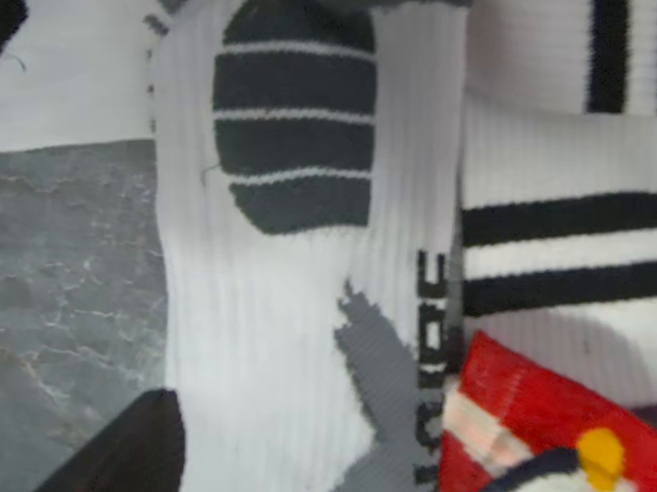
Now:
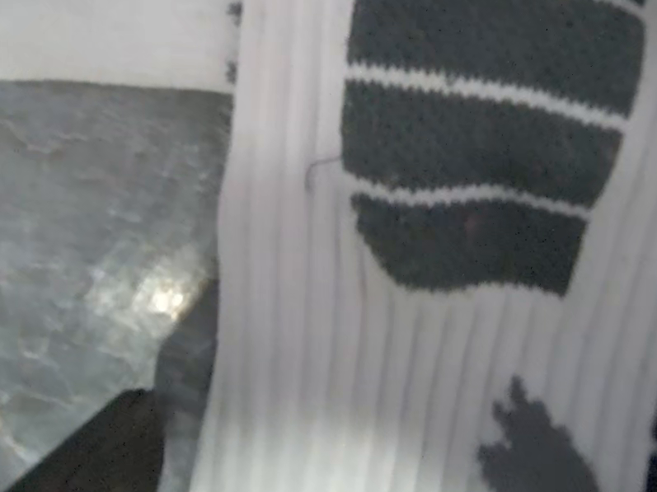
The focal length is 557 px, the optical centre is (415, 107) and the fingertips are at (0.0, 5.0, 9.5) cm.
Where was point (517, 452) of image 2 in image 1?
[355, 327]
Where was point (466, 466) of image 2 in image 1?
[327, 343]
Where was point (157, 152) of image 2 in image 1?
[117, 182]
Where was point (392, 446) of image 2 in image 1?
[281, 339]
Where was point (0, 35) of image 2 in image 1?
[16, 124]
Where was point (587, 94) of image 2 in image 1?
[347, 106]
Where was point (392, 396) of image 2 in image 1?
[275, 307]
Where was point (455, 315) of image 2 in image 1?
[299, 247]
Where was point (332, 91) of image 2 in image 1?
[208, 127]
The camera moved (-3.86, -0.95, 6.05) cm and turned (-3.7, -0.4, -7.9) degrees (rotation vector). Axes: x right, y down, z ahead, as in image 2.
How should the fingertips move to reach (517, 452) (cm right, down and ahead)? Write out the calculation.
Same point in image 1: (355, 327)
Lens distortion: small
Without the rotation = (355, 327) rotated by (3.7, 0.4, 7.9) degrees = (334, 277)
Parallax in x = 334 − 517 = -183 px
Pixels from centre = 334 − 415 = -81 px
Depth = (focal length × move right − pixels from centre × move ahead) / parallax = (557 × (-3.86) − (-81) × 6.05) / (-183) = (-2150.02 − (-490.05)) / (-183) = -1659.97 / (-183) = 9.1 cm
Right of the camera ≈ 1.7 cm
Down from the camera ≈ 5.3 cm
Offset = (right, down, depth) − fingertips = (1.7, 5.3, 9.1) − (0.0, 5.0, 9.5) = (1.7, 0.3, -0.4) cm
Between the fingers? yes
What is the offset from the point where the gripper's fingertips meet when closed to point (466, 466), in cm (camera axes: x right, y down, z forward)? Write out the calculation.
Same point in image 1: (327, 343)
Lens distortion: small
Without the rotation = (327, 343) rotated by (3.7, 0.4, 7.9) degrees = (305, 288)
Parallax in y = 288 − 466 = -178 px
Pixels from centre = 288 − 107 = 181 px
Depth = (focal length × move down − pixels from centre × move ahead) / parallax = (557 × (-0.95) − 181 × 6.05) / (-178) = (-529.15 − 1095.05) / (-178) = -1624.2 / (-178) = 9.1 cm
Right of the camera ≈ 0.8 cm
Down from the camera ≈ 5.5 cm
Offset = (right, down, depth) − fingertips = (0.8, 5.5, 9.1) − (0.0, 5.0, 9.5) = (0.8, 0.5, -0.4) cm
Between the fingers? yes
